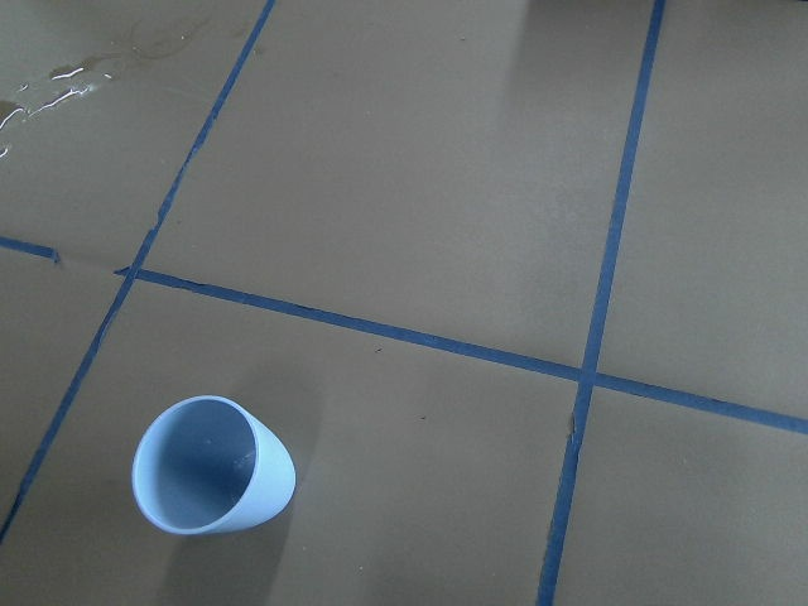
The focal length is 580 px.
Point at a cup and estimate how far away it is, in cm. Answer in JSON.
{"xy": [211, 472], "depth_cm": 42.5}
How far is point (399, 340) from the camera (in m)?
0.461
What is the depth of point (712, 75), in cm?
51.7
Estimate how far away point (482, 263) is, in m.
0.478
